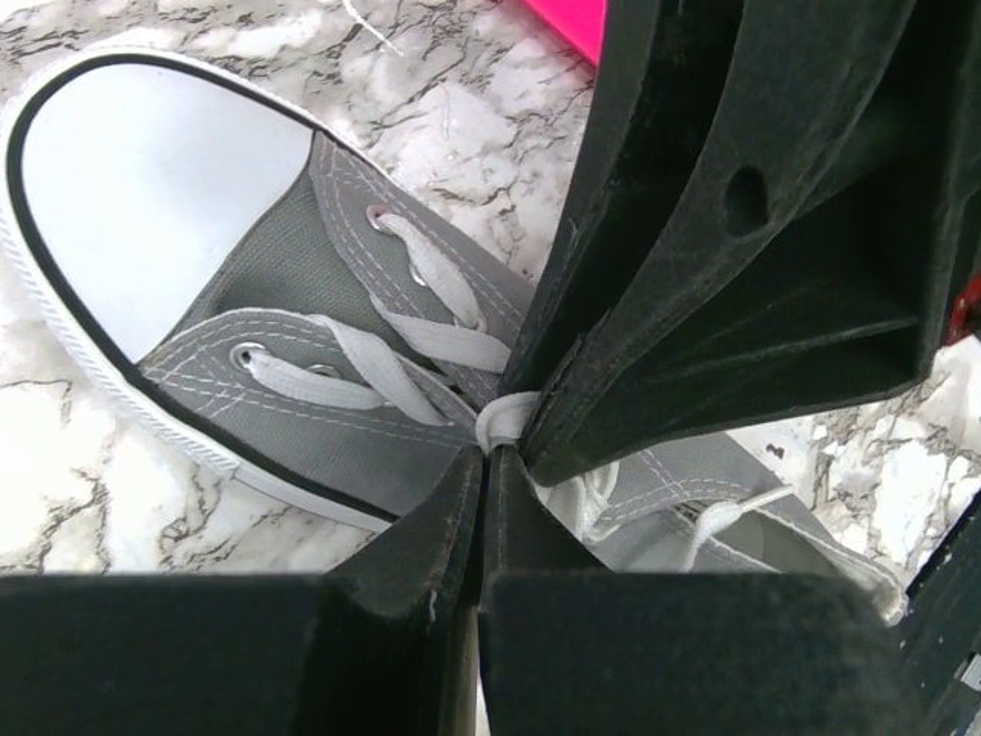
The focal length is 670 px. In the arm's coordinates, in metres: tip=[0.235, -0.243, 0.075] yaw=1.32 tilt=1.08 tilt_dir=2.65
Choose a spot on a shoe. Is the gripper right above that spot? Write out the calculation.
Shoe: at (270, 302)
Where the gripper would land: (415, 465)
Error right in the picture ≈ -0.047 m
Error up in the picture ≈ 0.035 m
Picture right, in the arm's axes = (cos(yaw), sin(yaw)) = (cos(1.32), sin(1.32)) = (0.248, 0.969)
Picture up, in the arm's axes = (-sin(yaw), cos(yaw)) = (-0.969, 0.248)
Move = error right * picture right + error up * picture up = -0.047 * (0.248, 0.969) + 0.035 * (-0.969, 0.248) = (-0.046, -0.037) m
Target = tip + move = (0.235, -0.243) + (-0.046, -0.037) = (0.189, -0.280) m
Distance to move = sqrt((-0.046)^2 + (-0.037)^2) = 0.059 m
Lined up (within 0.02 m)? 0.059 >= 0.02, so no
